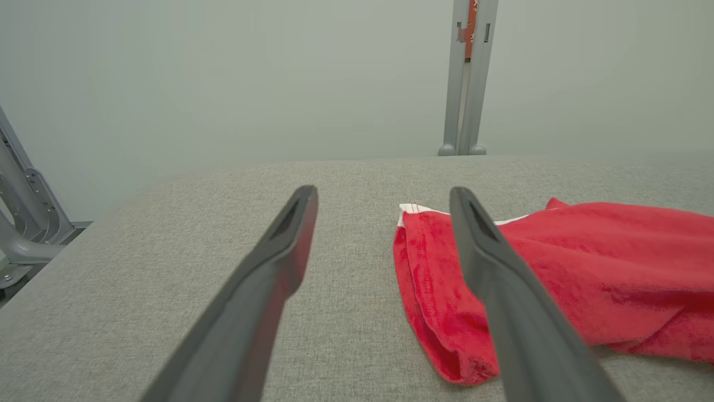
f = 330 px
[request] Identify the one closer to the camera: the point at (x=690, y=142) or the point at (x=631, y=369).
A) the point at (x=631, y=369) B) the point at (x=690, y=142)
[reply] A) the point at (x=631, y=369)
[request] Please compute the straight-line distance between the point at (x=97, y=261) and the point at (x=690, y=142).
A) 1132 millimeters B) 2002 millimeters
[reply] A) 1132 millimeters
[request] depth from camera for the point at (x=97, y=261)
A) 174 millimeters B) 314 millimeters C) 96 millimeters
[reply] B) 314 millimeters
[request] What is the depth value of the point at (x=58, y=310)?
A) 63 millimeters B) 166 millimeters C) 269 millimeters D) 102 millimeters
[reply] C) 269 millimeters
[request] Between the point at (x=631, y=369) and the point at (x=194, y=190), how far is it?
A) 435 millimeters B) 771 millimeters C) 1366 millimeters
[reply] A) 435 millimeters
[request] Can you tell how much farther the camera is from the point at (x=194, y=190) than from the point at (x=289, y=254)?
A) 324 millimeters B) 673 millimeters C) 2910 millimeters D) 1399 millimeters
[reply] A) 324 millimeters
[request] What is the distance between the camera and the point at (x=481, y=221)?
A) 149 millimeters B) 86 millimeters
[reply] B) 86 millimeters
